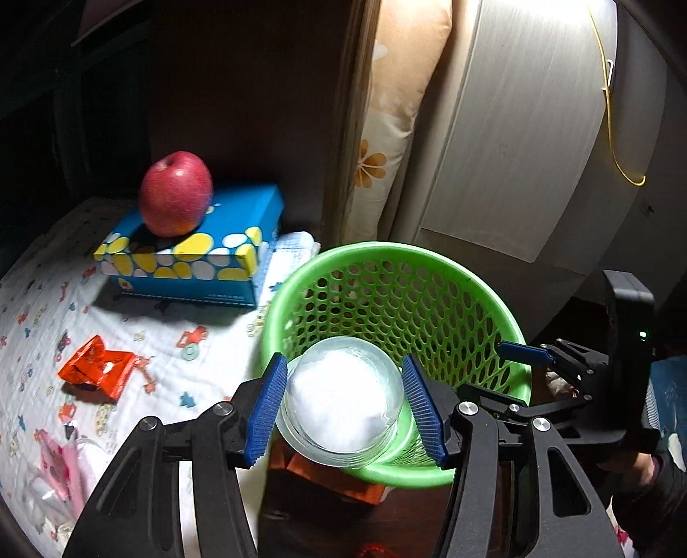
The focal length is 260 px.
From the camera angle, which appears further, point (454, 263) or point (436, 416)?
point (454, 263)

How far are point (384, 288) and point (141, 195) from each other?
12.44 inches

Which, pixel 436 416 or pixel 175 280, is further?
pixel 175 280

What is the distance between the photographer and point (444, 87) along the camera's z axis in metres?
0.427

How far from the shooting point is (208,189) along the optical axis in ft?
0.775

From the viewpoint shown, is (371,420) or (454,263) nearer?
(371,420)

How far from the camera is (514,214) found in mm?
524

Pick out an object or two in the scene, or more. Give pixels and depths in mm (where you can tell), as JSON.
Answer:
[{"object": "clear plastic dome", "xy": [344, 404]}, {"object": "pink wrapper", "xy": [56, 468]}, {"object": "blue tissue box", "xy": [193, 262], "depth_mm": 227}, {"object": "red apple", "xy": [176, 200], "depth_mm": 202}, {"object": "green mesh basket", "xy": [387, 258]}, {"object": "orange wrapper", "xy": [97, 371]}]

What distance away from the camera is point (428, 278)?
33.3 cm

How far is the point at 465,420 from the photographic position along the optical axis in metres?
0.069

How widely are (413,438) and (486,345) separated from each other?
0.648ft

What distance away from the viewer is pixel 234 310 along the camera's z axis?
0.934ft

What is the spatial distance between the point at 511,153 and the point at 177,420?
2.305 feet

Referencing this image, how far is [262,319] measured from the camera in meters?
0.280

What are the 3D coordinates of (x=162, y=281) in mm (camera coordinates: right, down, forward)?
(-205, -12, 252)

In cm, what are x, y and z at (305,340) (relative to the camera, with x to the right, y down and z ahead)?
(-4.5, 5.9, 31.5)

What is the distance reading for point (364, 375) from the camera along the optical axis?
0.139m

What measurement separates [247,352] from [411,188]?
63.9cm
